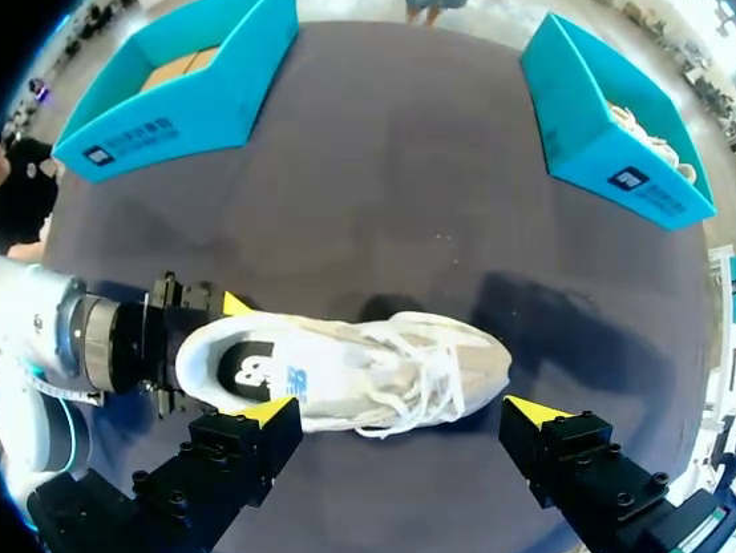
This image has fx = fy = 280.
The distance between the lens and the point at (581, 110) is 22.4 cm.
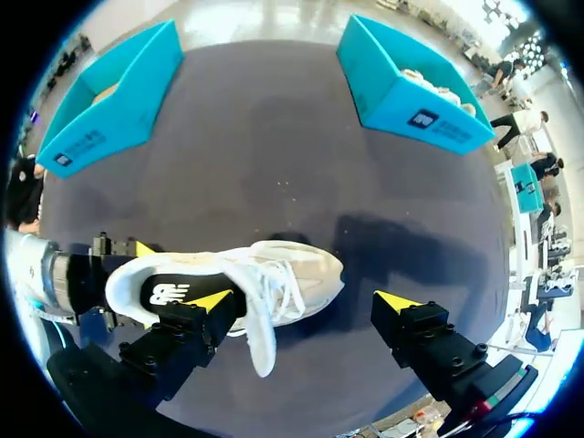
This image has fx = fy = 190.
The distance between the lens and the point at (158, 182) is 23.8 cm.
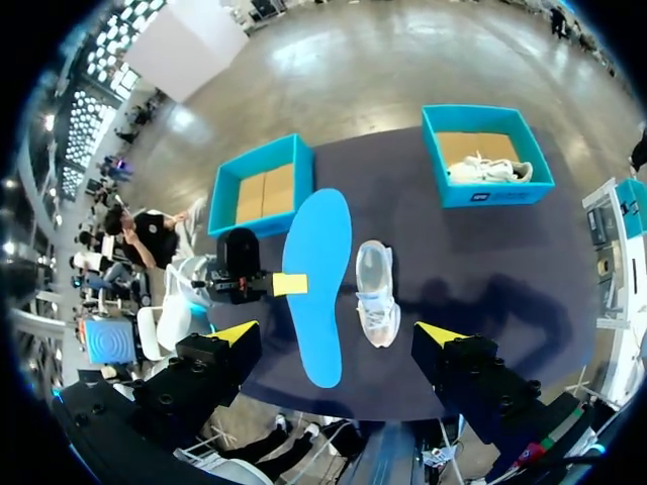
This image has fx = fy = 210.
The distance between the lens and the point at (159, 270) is 224.7 cm.
